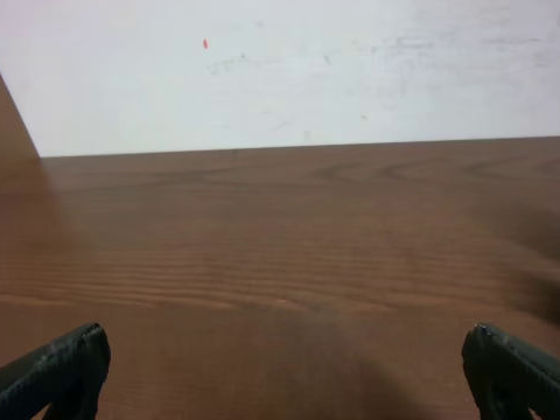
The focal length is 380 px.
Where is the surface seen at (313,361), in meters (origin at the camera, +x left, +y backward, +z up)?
(-0.024, -0.276, -0.111)

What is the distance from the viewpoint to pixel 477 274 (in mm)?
331

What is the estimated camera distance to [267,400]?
254 mm

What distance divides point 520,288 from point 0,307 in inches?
18.53

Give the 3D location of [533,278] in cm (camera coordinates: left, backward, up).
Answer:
(-21.9, -32.0, -5.9)

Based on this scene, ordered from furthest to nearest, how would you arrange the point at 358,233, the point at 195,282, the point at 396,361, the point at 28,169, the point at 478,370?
1. the point at 28,169
2. the point at 358,233
3. the point at 195,282
4. the point at 396,361
5. the point at 478,370

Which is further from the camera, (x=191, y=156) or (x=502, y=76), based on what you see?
(x=191, y=156)

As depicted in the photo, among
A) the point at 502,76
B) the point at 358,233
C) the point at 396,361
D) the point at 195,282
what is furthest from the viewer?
the point at 502,76

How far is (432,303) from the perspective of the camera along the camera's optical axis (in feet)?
1.013

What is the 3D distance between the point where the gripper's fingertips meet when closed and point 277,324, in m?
0.221

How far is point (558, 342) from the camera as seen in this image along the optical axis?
0.873 feet

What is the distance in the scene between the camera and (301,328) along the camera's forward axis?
303mm

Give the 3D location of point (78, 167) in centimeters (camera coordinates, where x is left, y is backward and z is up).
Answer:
(33.5, -63.5, 7.1)

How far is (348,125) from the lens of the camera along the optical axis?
1.897 feet

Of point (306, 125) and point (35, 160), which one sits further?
point (35, 160)

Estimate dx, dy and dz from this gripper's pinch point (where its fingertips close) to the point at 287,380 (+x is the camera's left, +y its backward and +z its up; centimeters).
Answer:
(-0.4, -16.9, -8.6)

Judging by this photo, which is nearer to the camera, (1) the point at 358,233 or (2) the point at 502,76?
(1) the point at 358,233

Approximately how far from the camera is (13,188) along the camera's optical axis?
590 millimetres

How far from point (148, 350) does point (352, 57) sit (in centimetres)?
44.5

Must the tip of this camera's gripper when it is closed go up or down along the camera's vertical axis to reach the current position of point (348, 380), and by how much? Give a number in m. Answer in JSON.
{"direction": "down", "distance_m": 0.084}

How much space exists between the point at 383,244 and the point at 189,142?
0.386 metres

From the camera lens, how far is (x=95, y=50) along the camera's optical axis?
1.879ft

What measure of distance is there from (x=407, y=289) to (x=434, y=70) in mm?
343

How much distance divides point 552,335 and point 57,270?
17.86 inches

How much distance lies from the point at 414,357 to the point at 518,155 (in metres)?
0.379

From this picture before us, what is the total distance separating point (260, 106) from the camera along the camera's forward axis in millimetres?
582

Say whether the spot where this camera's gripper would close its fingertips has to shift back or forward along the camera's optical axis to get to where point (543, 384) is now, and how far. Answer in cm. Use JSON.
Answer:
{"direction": "back", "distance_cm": 2.7}
